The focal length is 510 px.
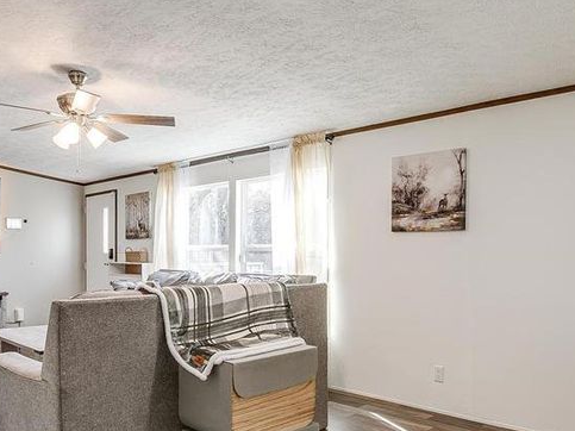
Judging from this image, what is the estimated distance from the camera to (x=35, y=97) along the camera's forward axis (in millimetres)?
3967

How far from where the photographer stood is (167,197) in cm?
619

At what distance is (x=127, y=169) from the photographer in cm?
672

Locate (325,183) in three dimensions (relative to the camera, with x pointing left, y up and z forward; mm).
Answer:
(-327, 268, 4624)

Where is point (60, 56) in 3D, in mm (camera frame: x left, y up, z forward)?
(1441, 994, 3201)

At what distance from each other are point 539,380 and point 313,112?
8.33 feet

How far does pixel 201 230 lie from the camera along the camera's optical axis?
19.6 ft

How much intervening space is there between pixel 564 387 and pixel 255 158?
11.2 ft

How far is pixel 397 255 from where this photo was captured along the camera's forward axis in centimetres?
420

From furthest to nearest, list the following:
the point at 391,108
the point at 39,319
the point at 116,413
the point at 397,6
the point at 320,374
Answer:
the point at 39,319
the point at 391,108
the point at 320,374
the point at 397,6
the point at 116,413

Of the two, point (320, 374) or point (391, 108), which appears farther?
point (391, 108)

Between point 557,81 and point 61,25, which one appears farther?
point 557,81

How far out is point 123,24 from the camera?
278cm

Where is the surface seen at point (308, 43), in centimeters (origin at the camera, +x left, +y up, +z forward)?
(-11, 96, 296)

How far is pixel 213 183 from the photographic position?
5.79m

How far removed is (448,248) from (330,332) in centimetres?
131

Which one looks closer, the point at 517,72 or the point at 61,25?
the point at 61,25

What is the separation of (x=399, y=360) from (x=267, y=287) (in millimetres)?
1823

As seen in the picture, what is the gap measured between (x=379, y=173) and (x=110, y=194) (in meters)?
4.50

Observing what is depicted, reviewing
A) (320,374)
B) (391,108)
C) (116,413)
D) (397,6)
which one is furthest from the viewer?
(391,108)

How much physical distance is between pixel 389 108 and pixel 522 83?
0.92 m

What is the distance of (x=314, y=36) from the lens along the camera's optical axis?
2.88 meters

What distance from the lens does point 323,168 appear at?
465 cm
